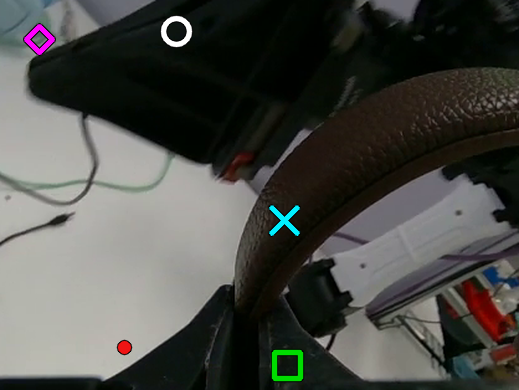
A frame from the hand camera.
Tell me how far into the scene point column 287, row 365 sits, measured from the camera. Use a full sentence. Measured from the camera, point column 287, row 365 is 0.082 m away.
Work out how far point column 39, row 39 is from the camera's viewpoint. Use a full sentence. Point column 39, row 39 has a depth from the camera of 0.638 m.
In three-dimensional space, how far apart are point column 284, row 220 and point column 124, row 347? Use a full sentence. A string stretched from point column 284, row 220 to point column 124, row 347 would measure 0.416 m.
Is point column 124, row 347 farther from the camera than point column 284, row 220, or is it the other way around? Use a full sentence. Given point column 124, row 347 and point column 284, row 220, the farther one from the lens is point column 124, row 347.
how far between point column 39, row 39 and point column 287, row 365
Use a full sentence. Taking depth into account, point column 39, row 39 and point column 287, row 365 are 0.664 m apart.
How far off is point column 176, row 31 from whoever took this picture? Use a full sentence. Point column 176, row 31 sits 0.189 m from the camera.
